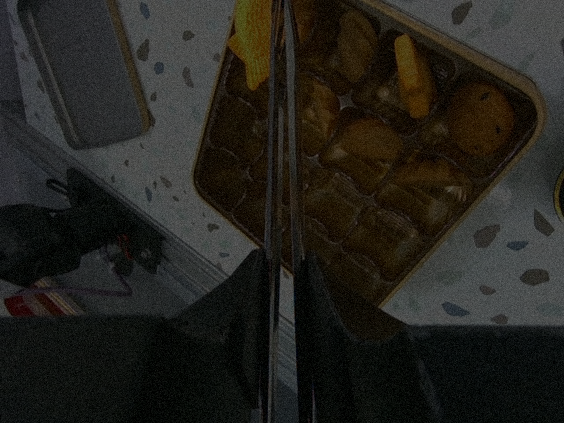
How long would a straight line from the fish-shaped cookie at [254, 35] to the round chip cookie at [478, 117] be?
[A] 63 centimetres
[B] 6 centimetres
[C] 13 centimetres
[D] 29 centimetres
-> C
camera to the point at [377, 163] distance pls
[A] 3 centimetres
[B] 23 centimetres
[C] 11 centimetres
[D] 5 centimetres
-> B
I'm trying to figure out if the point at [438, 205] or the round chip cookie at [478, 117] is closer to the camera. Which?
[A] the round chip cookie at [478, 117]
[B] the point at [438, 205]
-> A
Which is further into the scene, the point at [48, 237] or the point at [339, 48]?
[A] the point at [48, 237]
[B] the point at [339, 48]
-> A
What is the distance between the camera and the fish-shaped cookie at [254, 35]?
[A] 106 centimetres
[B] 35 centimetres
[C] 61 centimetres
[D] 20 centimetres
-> D
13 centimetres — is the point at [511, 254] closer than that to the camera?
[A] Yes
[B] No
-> B
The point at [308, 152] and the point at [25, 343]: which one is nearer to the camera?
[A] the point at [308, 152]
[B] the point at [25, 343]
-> B
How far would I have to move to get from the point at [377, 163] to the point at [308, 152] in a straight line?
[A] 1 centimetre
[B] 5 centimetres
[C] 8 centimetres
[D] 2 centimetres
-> B
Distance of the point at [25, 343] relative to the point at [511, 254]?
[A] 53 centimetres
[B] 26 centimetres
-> B
